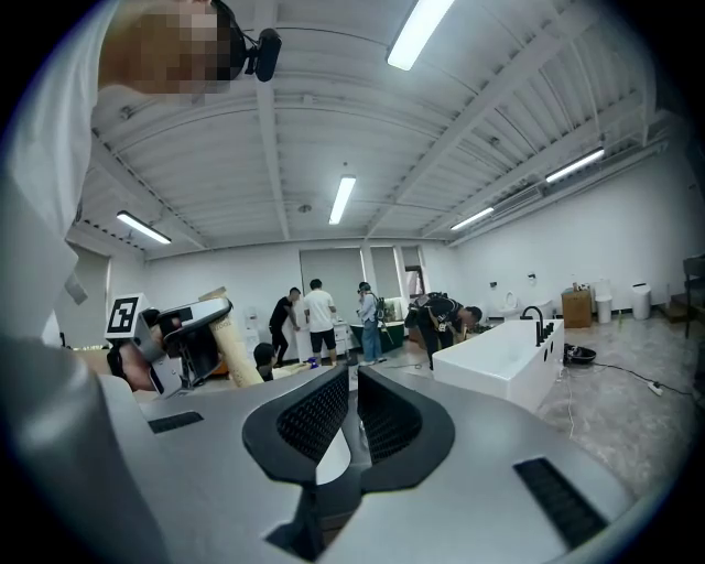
Estimate how far from the lens pixel <489, 266> is. Use cm. A rough figure will do. Just the number.
375
Estimate how far from the lens pixel <208, 231> is. Use cm. A rough figure will do. Just the number.
263
Estimate how far from the lens pixel <467, 350> is. Use cm. A rough figure will do. Just the number.
121
Estimate how far from the lens pixel <371, 158> is. Use cm. A rough figure will do. Just the number.
181
Estimate how far from the lens pixel <458, 239> is. Use cm. A rough figure will do. Just the number.
437
Estimate how far from the lens pixel <430, 285> is. Use cm. A rough figure will do. Just the number.
446
